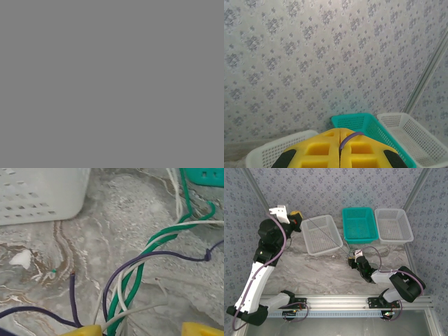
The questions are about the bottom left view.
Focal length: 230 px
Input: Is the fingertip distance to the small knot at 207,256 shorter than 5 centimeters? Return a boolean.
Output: False
